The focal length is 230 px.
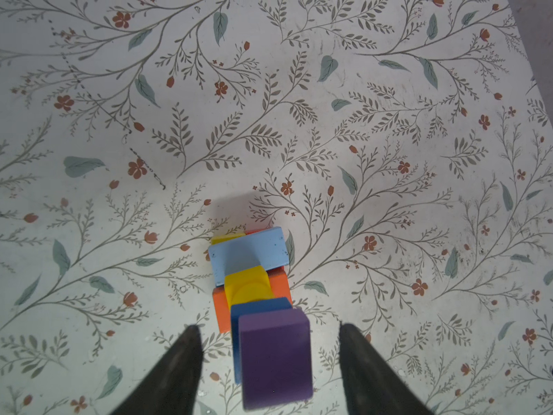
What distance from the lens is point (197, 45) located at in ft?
0.749

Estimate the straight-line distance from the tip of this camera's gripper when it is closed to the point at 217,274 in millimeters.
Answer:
95

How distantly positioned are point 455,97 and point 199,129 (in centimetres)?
30.2

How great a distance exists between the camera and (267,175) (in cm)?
23.6

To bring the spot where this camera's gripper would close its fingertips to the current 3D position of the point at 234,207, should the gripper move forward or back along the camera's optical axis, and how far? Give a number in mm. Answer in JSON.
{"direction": "forward", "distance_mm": 134}

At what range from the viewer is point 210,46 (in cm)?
23.1

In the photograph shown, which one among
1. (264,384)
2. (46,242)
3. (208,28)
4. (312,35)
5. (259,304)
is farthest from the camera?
(312,35)

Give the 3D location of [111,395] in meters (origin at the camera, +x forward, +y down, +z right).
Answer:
(0.202, 0.153, -0.144)

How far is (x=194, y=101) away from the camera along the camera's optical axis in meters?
0.225

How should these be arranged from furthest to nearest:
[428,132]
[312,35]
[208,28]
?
1. [428,132]
2. [312,35]
3. [208,28]

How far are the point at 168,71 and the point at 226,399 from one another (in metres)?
0.297

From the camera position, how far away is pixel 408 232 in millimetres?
263

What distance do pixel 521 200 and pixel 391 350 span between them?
0.243m

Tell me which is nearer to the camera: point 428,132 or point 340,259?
point 340,259

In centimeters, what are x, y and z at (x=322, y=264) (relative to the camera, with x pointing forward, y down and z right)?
(24.3, 5.5, 4.7)

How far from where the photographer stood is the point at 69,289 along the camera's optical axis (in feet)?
0.653

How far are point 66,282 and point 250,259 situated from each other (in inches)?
6.37

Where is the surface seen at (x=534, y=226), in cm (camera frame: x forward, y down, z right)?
(29.7, 2.2, 32.4)

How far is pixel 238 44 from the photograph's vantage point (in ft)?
0.774

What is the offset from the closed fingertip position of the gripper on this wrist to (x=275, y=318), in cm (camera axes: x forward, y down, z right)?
(0.7, -0.5, 0.2)

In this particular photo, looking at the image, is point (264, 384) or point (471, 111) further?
point (471, 111)

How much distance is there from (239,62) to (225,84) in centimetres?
2.7

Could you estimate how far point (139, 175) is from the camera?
0.213m

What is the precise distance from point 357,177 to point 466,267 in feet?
0.546

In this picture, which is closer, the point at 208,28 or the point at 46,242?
the point at 46,242

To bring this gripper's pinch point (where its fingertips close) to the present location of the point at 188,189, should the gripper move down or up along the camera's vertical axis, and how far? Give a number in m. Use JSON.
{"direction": "up", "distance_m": 0.066}

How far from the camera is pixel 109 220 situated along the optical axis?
0.679 feet
